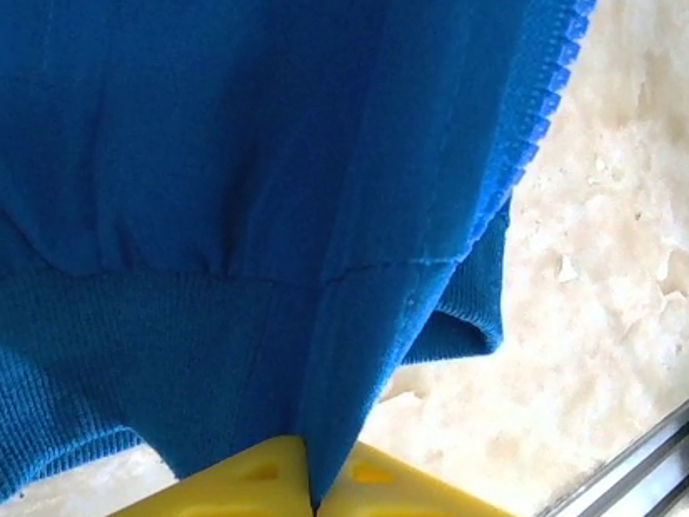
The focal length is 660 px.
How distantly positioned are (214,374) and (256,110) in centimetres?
6.1

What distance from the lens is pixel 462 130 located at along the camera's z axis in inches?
3.35

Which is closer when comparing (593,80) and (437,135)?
(437,135)

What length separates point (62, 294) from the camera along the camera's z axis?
0.15 metres

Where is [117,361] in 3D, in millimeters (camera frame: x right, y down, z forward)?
(-53, 24, 151)

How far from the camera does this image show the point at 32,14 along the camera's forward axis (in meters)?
0.14

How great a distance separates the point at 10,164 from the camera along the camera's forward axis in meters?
0.14

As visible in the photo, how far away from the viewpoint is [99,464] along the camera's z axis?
16.9cm

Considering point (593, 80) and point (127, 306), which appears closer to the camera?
point (127, 306)

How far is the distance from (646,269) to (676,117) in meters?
0.09

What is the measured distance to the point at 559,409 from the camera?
301mm

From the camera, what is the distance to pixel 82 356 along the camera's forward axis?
14.9cm

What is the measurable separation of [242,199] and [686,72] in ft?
1.06

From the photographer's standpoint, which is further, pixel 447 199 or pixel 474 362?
pixel 474 362

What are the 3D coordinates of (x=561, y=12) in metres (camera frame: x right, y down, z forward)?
(0.027, -0.031, 0.083)

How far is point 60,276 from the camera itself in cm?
14.7

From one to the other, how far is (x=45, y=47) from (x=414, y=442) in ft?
0.58
